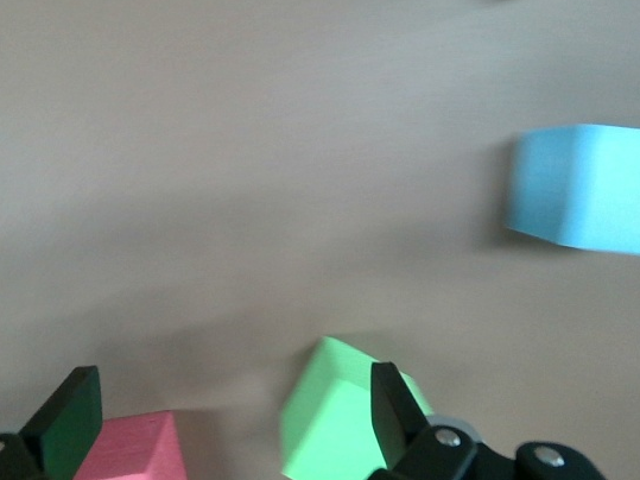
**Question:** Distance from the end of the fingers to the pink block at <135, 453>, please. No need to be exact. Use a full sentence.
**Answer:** Measured at the fingertips, my distance to the pink block at <135, 453> is 0.14m.

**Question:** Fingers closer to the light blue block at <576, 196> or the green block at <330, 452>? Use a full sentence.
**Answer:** Given the green block at <330, 452> and the light blue block at <576, 196>, the closer one to the gripper is the green block.

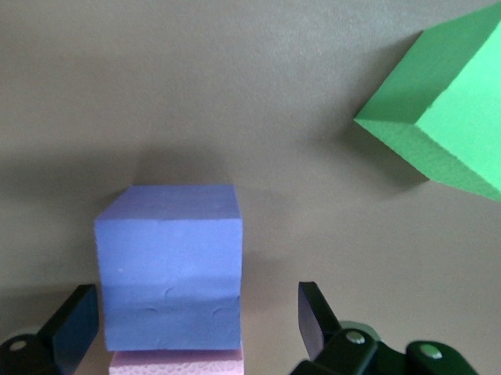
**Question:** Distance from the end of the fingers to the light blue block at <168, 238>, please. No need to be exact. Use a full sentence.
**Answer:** Measured at the fingertips, my distance to the light blue block at <168, 238> is 0.05m.

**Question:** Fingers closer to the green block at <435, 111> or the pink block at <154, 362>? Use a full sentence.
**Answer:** Given the pink block at <154, 362> and the green block at <435, 111>, the closer one to the gripper is the pink block.

